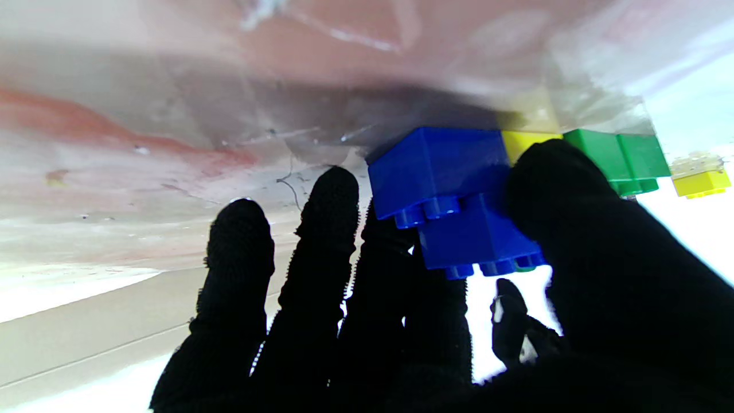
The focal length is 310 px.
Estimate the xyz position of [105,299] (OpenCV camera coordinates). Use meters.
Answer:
(-0.273, 0.102, 0.337)

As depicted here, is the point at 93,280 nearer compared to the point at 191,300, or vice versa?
the point at 93,280

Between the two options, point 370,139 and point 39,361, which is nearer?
point 370,139

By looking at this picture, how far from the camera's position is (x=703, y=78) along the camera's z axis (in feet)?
0.278

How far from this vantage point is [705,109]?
0.111 meters

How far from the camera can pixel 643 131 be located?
11.9cm

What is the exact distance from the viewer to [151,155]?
0.248 ft

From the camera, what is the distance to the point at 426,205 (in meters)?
0.080

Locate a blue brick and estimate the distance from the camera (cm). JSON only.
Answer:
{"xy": [436, 166], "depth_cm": 7.8}

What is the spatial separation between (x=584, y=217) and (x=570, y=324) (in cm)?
2.1

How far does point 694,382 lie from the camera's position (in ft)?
0.144

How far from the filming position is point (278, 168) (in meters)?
0.097

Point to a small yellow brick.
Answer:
[524,143]

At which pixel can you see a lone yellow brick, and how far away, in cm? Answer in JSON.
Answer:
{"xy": [703, 180], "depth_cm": 30.9}

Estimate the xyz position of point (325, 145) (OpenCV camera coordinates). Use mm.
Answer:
(-8, -16, 86)

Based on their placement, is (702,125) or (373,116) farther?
(702,125)

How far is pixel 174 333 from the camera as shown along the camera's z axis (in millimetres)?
351

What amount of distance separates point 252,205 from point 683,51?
0.377 ft

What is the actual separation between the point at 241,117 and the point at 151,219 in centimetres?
9.3

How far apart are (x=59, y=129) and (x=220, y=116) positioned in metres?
0.030
